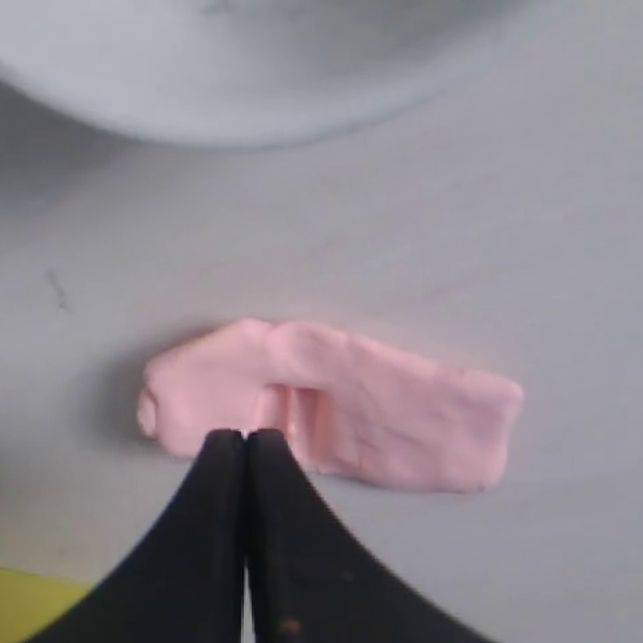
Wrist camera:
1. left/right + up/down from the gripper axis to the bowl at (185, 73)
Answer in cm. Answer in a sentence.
The sideways and vertical offset from the gripper's axis to the bowl at (185, 73) is 1.0cm left and 7.0cm up.
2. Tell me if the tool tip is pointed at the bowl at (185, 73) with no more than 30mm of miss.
no
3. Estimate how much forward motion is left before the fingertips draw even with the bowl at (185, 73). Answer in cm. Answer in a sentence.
In the gripper's forward direction, the gap from the tips to the bowl at (185, 73) measures 1.4cm.
